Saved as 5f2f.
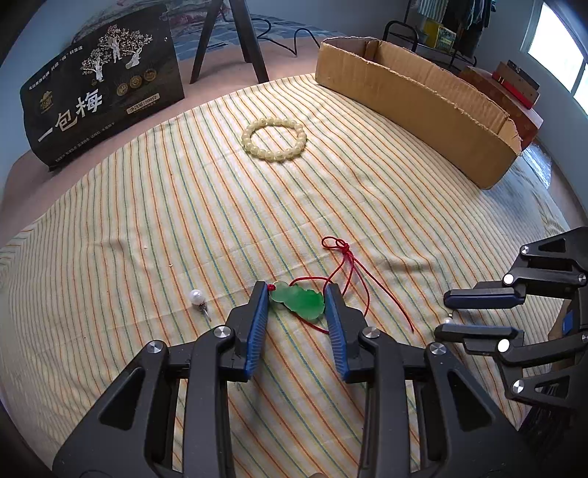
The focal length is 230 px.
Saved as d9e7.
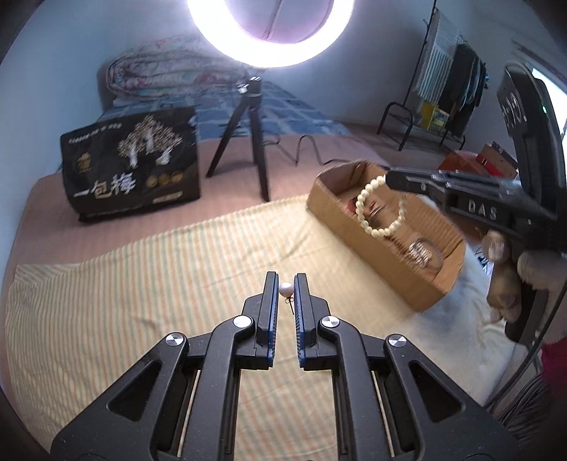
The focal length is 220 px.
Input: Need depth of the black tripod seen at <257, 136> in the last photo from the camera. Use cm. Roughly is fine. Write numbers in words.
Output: thirty-two centimetres
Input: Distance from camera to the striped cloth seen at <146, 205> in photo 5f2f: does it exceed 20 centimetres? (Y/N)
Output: N
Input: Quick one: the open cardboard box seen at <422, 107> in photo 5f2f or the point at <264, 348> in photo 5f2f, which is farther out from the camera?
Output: the open cardboard box seen at <422, 107> in photo 5f2f
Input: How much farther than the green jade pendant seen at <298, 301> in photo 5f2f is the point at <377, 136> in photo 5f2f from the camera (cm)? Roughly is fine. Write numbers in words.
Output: eight centimetres
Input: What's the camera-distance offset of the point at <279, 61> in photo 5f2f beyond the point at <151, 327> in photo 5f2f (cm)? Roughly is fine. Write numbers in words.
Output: twenty centimetres
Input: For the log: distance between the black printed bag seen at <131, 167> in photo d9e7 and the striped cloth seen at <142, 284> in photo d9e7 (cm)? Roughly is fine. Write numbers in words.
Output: seventeen centimetres
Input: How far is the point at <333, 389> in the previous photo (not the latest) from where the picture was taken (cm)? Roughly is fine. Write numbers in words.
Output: ten centimetres
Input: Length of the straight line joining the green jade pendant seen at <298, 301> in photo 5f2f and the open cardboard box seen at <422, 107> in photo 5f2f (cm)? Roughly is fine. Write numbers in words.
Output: twenty-one centimetres
